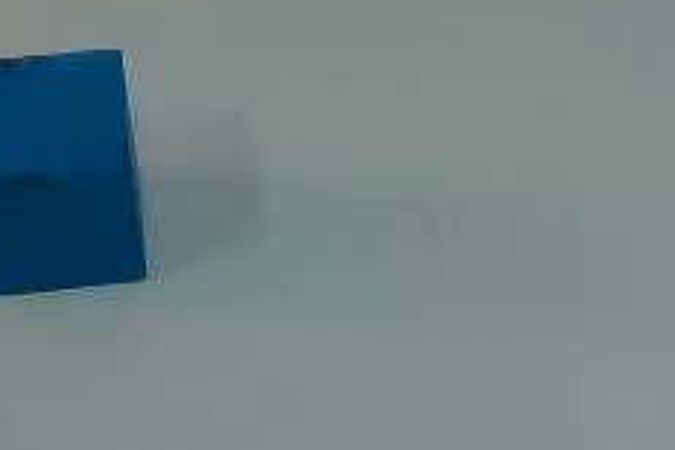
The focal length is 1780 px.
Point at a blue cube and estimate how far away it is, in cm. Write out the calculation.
Pixel: (51, 170)
Edge pixels: (34, 55), (58, 291)
Size in the image = sqrt((58 - 34)**2 + (291 - 55)**2) = 237 px
Actual size ~ 6.9 cm
Distance from the camera = focal length * actual size / size in the image = 1780 * 6.9 / 237 = 51.8 cm
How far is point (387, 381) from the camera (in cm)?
50.2
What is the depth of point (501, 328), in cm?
51.3
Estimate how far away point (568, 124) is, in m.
0.568
